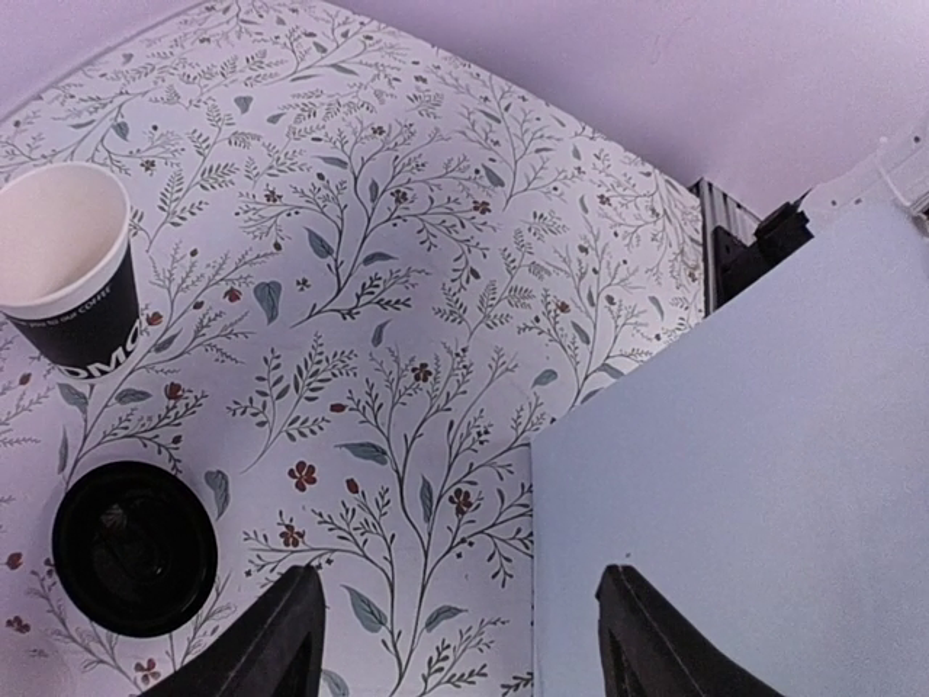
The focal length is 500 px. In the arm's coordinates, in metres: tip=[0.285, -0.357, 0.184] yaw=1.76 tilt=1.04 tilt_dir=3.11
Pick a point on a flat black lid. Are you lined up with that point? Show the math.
Flat black lid: at (134, 549)
Spot straight below the gripper: (345, 602)
Error right in the picture ≈ -0.118 m
Error up in the picture ≈ 0.010 m
Picture right, in the arm's axes = (cos(yaw), sin(yaw)) = (cos(1.76), sin(1.76)) = (-0.188, 0.982)
Picture up, in the arm's axes = (-sin(yaw), cos(yaw)) = (-0.982, -0.188)
Move = error right * picture right + error up * picture up = -0.118 * (-0.188, 0.982) + 0.010 * (-0.982, -0.188) = (0.012, -0.118) m
Goal = tip + move = (0.285, -0.357) + (0.012, -0.118) = (0.297, -0.475) m
Length of the move = sqrt(0.012^2 + (-0.118)^2) = 0.119 m
Lined up (within 0.02 m)? 0.119 >= 0.02, so no
